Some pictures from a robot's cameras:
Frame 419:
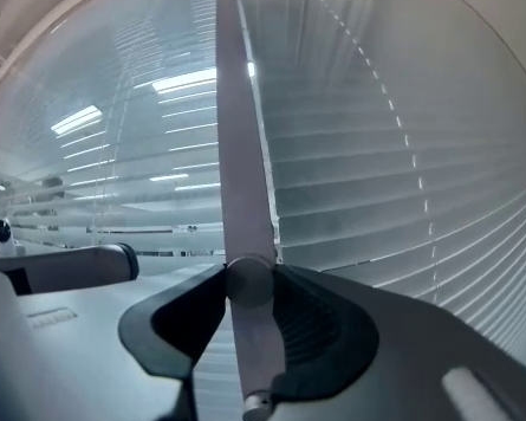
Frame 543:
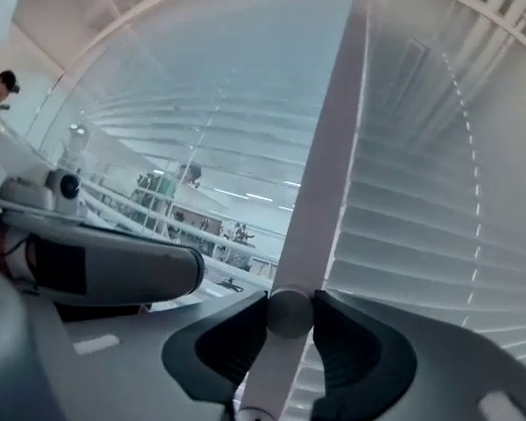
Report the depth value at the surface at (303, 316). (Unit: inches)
Around 3.7 inches.
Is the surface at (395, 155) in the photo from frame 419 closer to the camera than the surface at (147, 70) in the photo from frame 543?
Yes.
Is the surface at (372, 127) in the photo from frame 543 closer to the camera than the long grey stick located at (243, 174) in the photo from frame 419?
No.
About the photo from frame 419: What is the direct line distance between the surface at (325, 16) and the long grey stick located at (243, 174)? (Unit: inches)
Around 11.9 inches.
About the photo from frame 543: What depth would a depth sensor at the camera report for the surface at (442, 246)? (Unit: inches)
Around 4.5 inches.
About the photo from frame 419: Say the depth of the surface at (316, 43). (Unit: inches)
Around 6.6 inches.
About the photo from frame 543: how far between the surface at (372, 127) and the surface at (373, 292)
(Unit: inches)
Around 6.2 inches.
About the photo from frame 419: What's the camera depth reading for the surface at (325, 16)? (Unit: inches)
Around 6.8 inches.
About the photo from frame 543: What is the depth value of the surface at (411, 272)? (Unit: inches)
Around 4.6 inches.
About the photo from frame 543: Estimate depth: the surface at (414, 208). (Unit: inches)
Around 4.9 inches.
